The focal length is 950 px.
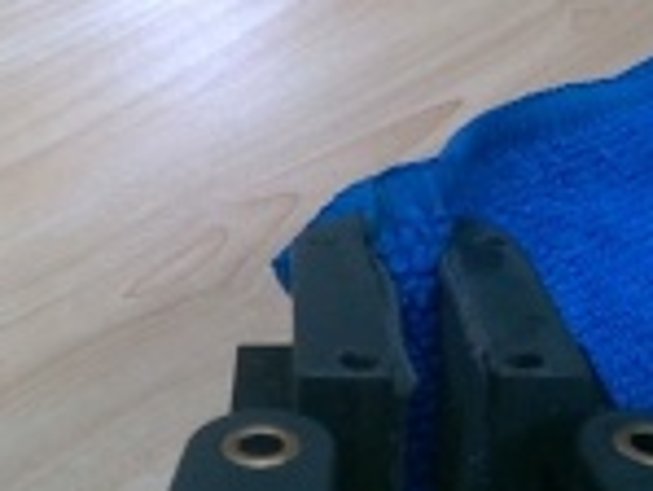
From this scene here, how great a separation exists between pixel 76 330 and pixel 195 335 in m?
0.031

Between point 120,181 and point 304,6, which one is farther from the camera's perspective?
point 304,6

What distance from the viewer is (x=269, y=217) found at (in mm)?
282

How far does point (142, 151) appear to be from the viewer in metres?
0.297

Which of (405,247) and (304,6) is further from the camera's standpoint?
(304,6)

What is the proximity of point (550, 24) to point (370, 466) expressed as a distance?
304 mm

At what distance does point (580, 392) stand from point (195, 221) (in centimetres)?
21.2

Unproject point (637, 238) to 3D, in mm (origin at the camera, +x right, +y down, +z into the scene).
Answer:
(38, -1, 117)

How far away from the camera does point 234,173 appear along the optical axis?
293mm

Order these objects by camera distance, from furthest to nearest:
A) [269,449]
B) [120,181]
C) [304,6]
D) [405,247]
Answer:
[304,6]
[120,181]
[405,247]
[269,449]

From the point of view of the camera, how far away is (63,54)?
32.5 cm

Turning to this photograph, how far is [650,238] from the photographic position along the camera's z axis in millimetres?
118

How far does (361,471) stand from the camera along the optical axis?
80mm

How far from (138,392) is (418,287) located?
155mm

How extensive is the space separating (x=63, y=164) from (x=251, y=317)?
0.082 meters

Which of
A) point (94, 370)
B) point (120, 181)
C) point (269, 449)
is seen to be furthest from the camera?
point (120, 181)

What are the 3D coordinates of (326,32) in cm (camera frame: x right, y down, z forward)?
(0.0, -7.6, 34.2)

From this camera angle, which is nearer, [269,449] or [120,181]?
[269,449]

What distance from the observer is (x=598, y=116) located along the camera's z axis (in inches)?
4.87

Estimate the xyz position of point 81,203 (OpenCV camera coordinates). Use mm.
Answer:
(-73, -12, 281)

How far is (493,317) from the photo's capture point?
0.086 metres

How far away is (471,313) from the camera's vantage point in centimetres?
8.7
